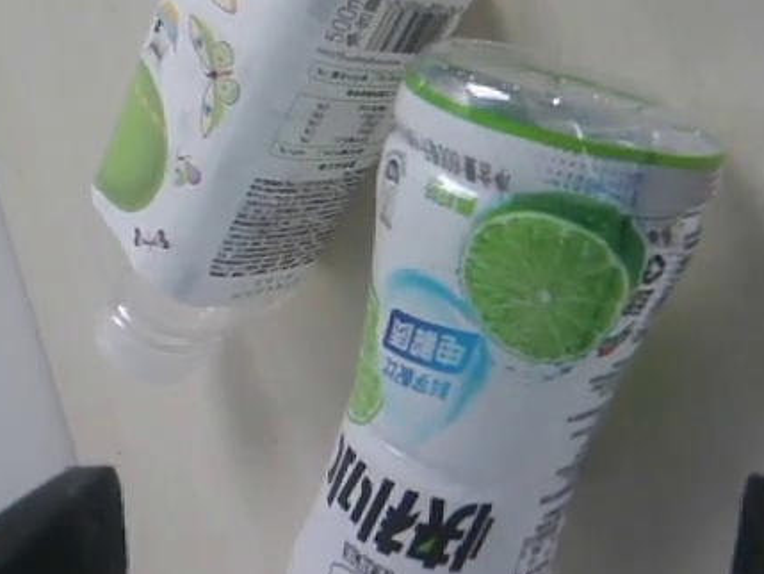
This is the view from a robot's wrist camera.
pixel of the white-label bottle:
(259,111)
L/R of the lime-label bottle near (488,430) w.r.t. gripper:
right
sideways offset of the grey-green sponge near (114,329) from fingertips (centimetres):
not in view
